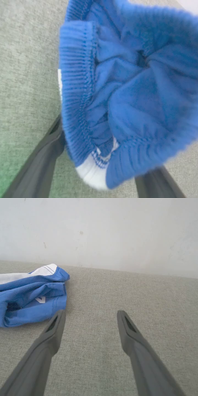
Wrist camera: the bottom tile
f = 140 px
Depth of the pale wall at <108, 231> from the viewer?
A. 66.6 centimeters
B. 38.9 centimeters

B.

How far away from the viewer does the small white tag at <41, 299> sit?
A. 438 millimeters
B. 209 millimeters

B.

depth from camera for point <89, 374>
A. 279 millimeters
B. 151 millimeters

B.

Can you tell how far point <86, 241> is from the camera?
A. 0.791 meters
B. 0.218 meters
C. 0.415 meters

C.

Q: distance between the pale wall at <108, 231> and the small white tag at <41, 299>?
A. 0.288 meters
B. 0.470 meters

A.

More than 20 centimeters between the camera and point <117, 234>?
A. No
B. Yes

B.

